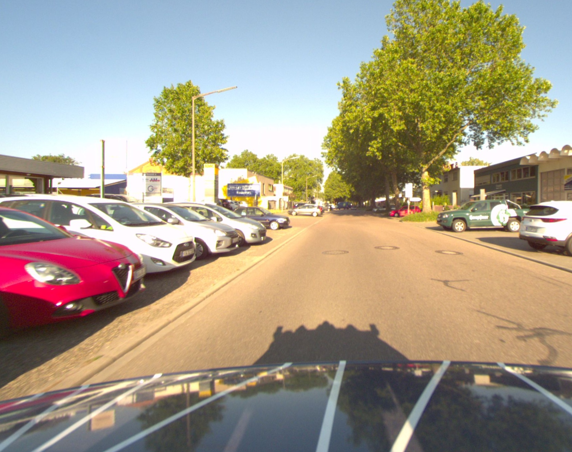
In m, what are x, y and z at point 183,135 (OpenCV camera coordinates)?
(-10.52, -9.77, 35.26)

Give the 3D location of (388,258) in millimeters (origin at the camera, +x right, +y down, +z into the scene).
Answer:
(3199, 1021, 9126)

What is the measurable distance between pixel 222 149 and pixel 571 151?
3477 cm

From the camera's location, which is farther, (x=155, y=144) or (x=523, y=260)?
(x=155, y=144)

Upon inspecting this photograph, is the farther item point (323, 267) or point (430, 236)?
point (430, 236)

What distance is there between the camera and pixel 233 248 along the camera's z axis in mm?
9454

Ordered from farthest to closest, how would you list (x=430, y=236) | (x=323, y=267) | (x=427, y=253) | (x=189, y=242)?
(x=430, y=236) > (x=427, y=253) > (x=323, y=267) > (x=189, y=242)

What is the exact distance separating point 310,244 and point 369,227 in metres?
9.69

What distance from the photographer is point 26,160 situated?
19054 mm

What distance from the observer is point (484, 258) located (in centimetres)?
924

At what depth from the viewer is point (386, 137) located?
2422cm

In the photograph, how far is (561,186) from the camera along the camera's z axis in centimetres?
2363

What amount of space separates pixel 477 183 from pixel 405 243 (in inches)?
1453

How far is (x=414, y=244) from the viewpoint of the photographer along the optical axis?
477 inches

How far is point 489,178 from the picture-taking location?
37.1 meters

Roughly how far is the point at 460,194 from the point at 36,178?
2034 inches

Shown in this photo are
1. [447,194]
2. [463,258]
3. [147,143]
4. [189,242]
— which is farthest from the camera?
[447,194]

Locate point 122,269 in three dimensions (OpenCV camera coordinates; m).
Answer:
(-2.24, 0.60, 4.93)

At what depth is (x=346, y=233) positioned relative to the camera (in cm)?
1615

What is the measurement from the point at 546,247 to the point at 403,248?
14.9ft

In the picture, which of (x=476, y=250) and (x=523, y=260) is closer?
(x=523, y=260)

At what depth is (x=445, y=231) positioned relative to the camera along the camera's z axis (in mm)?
17158

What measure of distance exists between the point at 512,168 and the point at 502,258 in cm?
3030
